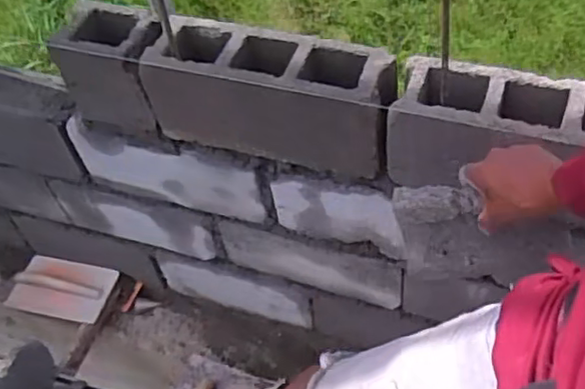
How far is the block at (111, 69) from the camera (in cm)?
119.8
